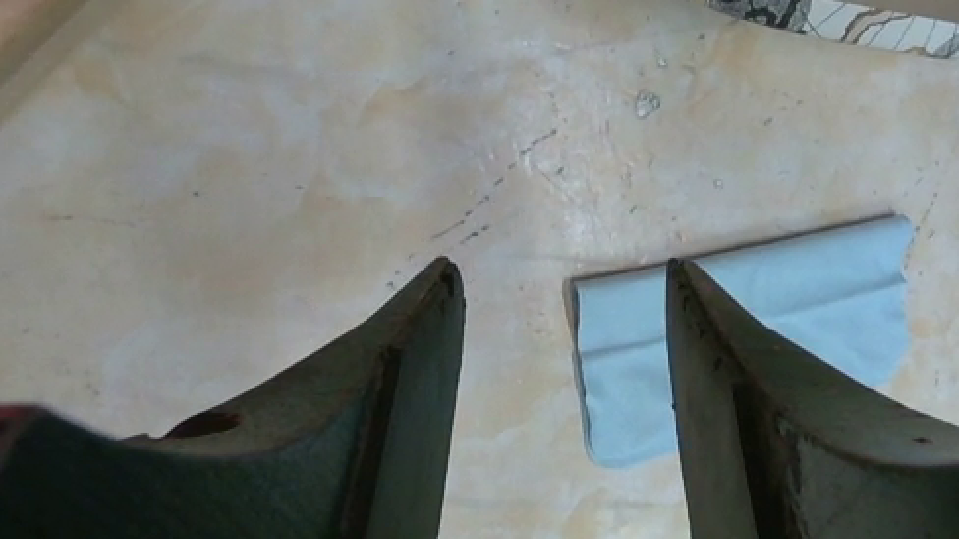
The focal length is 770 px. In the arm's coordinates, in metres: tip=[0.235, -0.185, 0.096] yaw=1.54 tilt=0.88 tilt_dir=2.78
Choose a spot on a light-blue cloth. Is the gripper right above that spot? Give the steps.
Light-blue cloth: at (828, 290)
Spot straight below the gripper: (463, 231)
Offset right in the picture ≈ 0.136 m
Offset up in the picture ≈ -0.028 m
Picture right, in the arm's axes = (cos(yaw), sin(yaw)) = (cos(1.54), sin(1.54)) = (0.031, 1.000)
Picture up, in the arm's axes = (-sin(yaw), cos(yaw)) = (-1.000, 0.031)
Move = offset right * picture right + offset up * picture up = 0.136 * (0.031, 1.000) + (-0.028) * (-1.000, 0.031) = (0.032, 0.135) m
Target = tip + move = (0.235, -0.185) + (0.032, 0.135) = (0.267, -0.050) m
Length of the move = sqrt(0.032^2 + 0.135^2) = 0.139 m
Lined up (within 0.02 m)? 0.139 >= 0.02, so no
